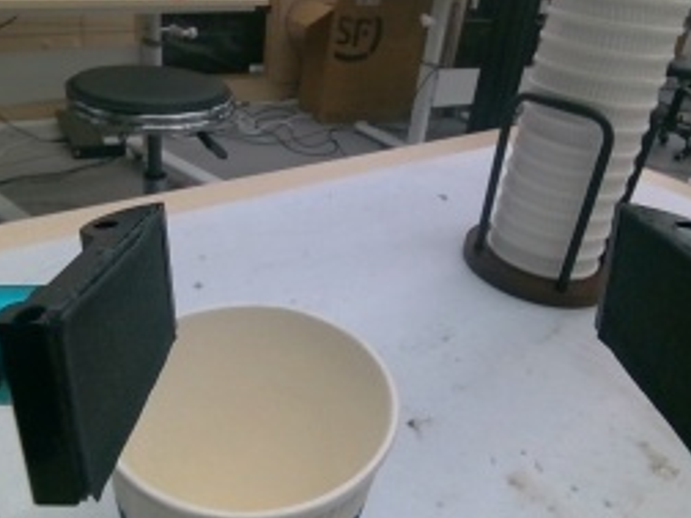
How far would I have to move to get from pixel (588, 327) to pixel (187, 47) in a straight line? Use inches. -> around 103.0 in
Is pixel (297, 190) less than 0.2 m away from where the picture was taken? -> no
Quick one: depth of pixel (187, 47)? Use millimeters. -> around 2636 mm
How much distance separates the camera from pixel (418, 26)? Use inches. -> around 105.8 in
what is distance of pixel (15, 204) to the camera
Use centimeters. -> around 157.4 cm
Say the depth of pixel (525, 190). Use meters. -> around 0.388 m
